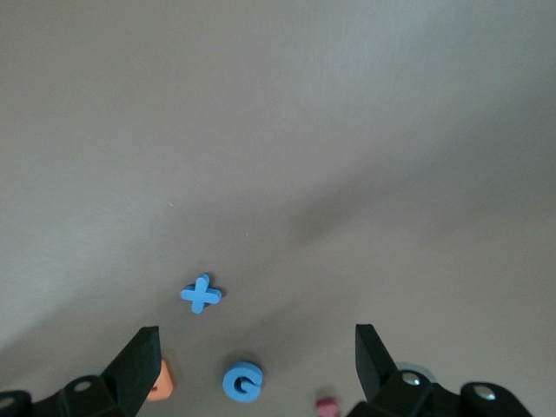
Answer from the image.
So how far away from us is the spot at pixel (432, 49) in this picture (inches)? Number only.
8.9
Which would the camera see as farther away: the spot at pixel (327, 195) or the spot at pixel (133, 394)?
spot at pixel (327, 195)
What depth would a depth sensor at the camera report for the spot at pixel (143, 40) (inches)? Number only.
9.2
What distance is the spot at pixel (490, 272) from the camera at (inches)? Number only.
9.9
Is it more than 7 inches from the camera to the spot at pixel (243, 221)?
Yep
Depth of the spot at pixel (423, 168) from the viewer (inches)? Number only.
9.5
